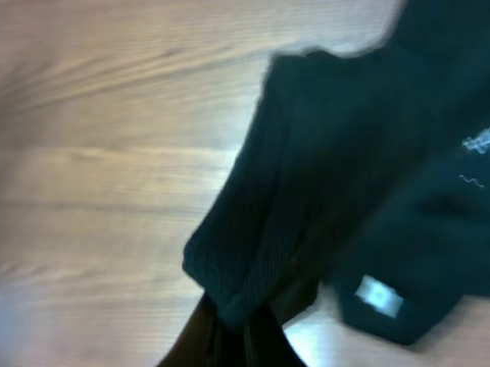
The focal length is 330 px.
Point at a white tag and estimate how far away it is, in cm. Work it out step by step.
Location: (379, 296)
Edges: (359, 286), (399, 308)
Size in the image = sqrt((399 - 359)^2 + (308 - 286)^2) = 46 px
Physical size ≈ 4.4 cm
Depth = focal length * physical size / size in the image = 330 * 4.4 / 46 = 31.6 cm
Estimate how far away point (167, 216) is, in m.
0.410
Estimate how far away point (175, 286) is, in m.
0.410
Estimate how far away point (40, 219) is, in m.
0.457
